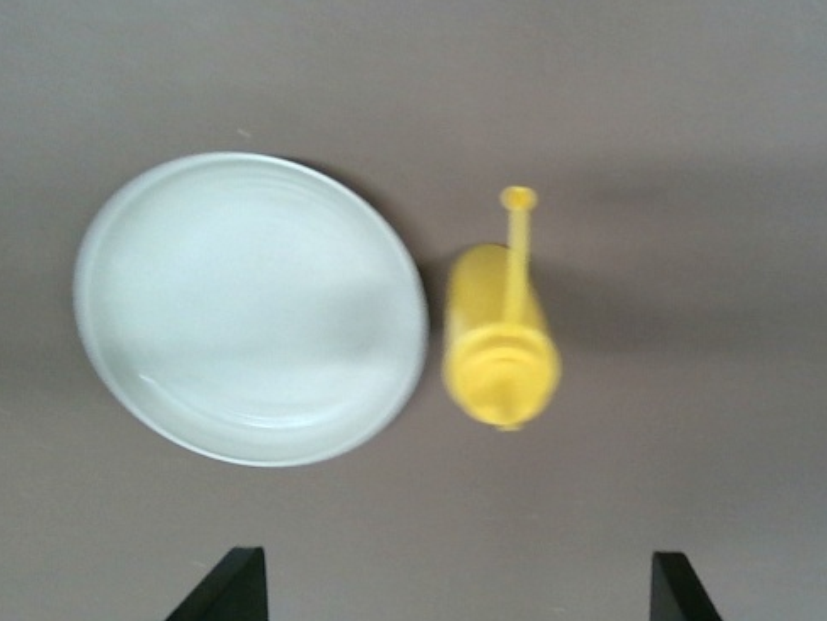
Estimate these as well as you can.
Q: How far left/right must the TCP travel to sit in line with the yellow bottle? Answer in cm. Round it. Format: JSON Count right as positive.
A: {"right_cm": 1}
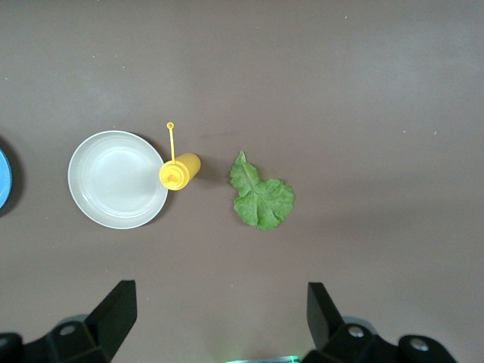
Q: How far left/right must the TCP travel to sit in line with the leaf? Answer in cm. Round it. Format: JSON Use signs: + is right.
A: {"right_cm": 6}
